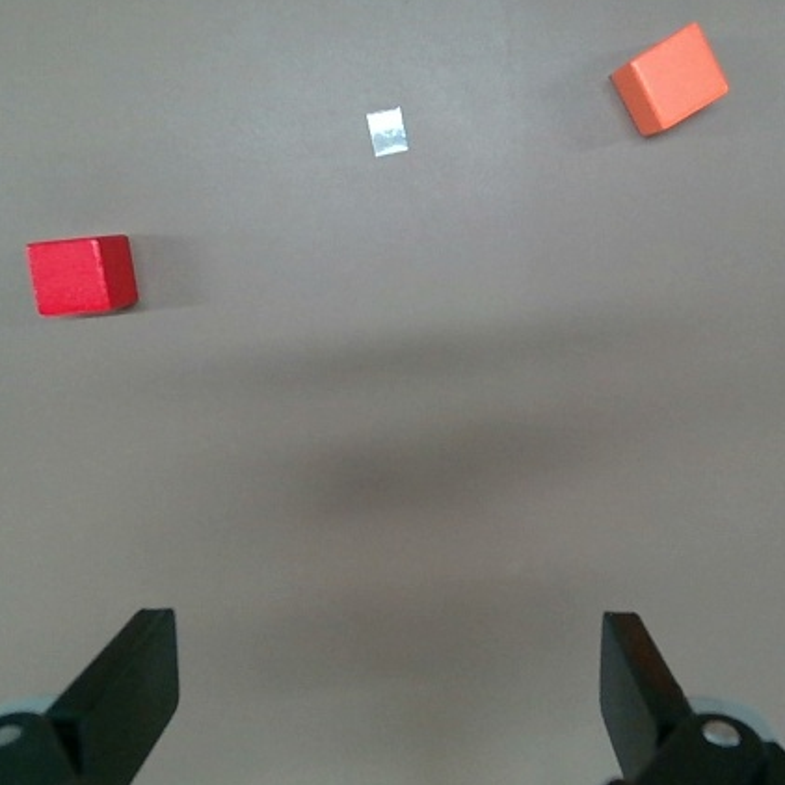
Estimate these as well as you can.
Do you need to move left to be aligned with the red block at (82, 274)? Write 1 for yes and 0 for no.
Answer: 1
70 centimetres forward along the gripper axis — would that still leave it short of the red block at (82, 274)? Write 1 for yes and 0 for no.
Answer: 0
